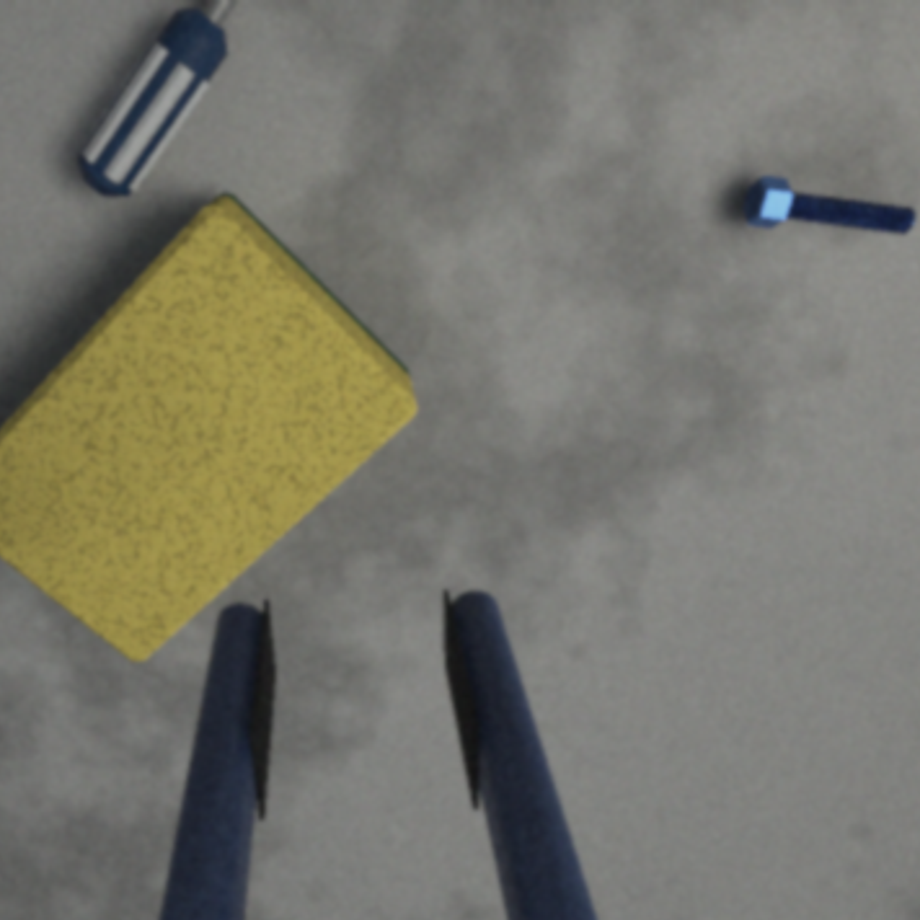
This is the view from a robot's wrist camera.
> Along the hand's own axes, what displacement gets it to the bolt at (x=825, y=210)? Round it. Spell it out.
Ten centimetres right, three centimetres up, eleven centimetres forward
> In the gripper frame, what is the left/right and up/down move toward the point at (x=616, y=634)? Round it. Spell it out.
Seven centimetres right, eight centimetres down
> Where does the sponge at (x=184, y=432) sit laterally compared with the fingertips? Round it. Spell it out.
Three centimetres left
